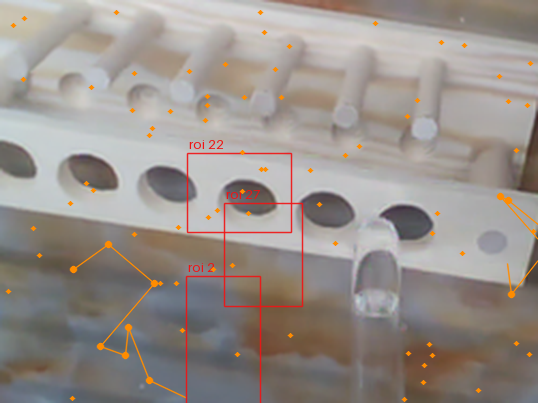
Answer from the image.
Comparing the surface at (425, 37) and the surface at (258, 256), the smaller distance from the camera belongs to the surface at (425, 37).
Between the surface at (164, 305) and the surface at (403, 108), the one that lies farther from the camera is the surface at (164, 305).
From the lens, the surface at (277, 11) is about 39 cm away.
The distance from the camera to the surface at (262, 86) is 35 cm.
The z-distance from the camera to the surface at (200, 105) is 42 cm.
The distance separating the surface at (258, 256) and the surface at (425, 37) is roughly 14 cm.
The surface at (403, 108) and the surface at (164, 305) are 17 cm apart.
